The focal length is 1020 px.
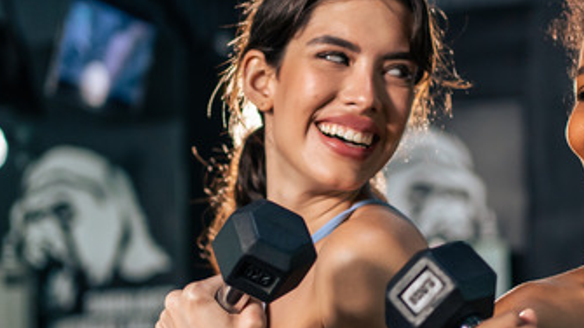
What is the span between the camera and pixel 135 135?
5.85m

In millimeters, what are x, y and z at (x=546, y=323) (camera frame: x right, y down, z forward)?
(262, 164, 1028)

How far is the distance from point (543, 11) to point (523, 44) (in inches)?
8.2

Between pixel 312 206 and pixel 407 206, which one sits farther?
pixel 407 206

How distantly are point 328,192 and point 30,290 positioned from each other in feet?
13.6

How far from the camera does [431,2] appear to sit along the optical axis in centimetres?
149

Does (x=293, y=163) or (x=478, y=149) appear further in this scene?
(x=478, y=149)

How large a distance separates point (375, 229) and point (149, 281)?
15.2 ft

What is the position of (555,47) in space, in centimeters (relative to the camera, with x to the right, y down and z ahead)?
(144, -63, 557)

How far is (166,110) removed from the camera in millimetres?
5915

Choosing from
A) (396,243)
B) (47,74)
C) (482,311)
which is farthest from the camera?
(47,74)

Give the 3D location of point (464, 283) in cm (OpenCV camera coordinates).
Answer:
(15, 11, 89)

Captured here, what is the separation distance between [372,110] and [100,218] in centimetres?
463

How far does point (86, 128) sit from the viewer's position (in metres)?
5.73

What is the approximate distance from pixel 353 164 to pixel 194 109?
4868mm

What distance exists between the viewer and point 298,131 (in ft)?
4.18

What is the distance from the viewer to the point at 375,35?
127 cm

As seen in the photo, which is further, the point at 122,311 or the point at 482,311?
the point at 122,311

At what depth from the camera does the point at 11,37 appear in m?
4.87

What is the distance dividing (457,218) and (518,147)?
53cm

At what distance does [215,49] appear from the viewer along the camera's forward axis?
248 inches

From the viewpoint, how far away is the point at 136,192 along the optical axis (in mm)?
5809

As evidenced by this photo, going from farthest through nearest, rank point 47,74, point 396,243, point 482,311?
point 47,74 → point 396,243 → point 482,311
